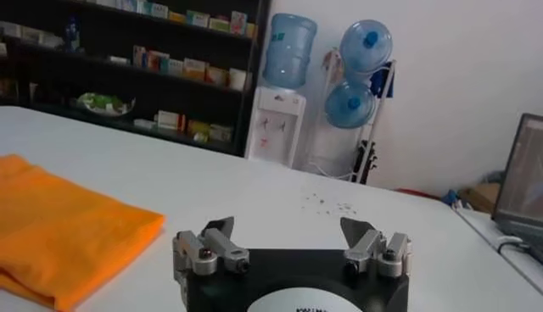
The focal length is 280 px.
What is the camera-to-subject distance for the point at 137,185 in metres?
0.512

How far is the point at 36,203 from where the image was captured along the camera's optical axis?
40.1cm

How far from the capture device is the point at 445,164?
1.990 meters

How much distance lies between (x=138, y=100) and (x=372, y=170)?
1.774 metres

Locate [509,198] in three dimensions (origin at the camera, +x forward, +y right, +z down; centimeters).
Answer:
(64.2, 54.1, 9.2)

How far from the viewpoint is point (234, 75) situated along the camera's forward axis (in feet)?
5.571

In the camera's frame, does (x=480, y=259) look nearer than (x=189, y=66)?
Yes

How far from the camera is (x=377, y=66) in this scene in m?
1.467

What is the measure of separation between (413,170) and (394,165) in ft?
0.485

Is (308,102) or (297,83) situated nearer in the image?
(297,83)

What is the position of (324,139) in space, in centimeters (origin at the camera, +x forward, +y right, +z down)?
(198.1, 35.1, -13.8)

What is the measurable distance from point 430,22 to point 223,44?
1296mm

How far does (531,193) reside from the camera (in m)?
0.619

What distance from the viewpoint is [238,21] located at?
166.2 cm

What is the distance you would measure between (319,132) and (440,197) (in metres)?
1.036

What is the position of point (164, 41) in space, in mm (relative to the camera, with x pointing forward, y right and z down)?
(1877, -742, -792)

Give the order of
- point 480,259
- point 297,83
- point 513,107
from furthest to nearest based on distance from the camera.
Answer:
point 513,107
point 297,83
point 480,259

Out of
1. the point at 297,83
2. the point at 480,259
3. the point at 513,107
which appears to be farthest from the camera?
the point at 513,107

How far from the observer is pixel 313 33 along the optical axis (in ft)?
5.118

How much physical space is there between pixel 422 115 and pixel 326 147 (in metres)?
0.674

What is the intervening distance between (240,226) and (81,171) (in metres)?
0.322

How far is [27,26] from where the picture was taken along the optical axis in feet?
6.355

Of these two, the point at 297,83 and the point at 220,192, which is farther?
the point at 297,83
